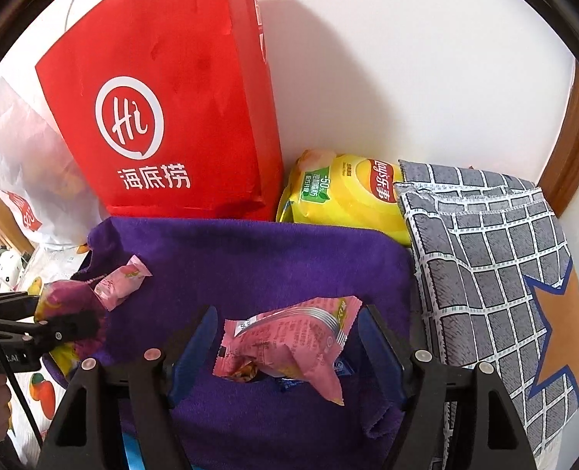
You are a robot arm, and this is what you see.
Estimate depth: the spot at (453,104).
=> 7.9 in.
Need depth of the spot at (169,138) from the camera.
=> 6.4 in.
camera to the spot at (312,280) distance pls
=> 8.1 in.
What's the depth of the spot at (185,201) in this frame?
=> 8.4 in.
